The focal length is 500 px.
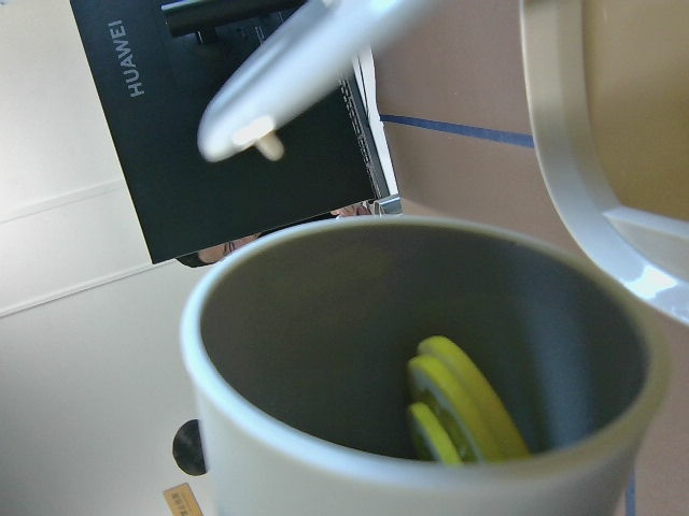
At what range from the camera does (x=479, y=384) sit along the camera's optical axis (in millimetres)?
118

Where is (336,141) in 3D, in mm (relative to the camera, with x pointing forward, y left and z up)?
(716, 14, 166)

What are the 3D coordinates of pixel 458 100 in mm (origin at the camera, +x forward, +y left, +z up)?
(476, -107, 149)

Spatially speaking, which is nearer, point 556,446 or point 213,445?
point 213,445

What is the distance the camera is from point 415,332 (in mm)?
140

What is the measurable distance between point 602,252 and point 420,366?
0.070 meters

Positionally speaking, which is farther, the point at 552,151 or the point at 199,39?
the point at 199,39

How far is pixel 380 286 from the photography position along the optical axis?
136mm

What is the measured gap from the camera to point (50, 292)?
227.6 centimetres

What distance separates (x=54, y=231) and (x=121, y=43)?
187.4 centimetres

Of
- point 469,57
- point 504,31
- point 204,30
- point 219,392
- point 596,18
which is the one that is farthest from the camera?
point 204,30

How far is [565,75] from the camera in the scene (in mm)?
149

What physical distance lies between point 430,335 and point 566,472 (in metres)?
0.064

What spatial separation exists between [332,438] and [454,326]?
4.5 centimetres

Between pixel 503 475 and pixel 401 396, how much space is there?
75 millimetres

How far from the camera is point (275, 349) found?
126 millimetres

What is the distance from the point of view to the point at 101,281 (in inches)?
92.68

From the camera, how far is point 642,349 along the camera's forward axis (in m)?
0.111

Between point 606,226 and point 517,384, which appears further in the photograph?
point 606,226

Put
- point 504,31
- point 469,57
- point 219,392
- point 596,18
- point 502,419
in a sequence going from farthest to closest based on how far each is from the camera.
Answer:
1. point 469,57
2. point 504,31
3. point 596,18
4. point 502,419
5. point 219,392

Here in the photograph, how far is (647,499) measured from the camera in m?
0.394

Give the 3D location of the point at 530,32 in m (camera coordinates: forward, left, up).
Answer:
(0.147, -0.054, 0.066)

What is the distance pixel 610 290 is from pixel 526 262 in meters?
0.020
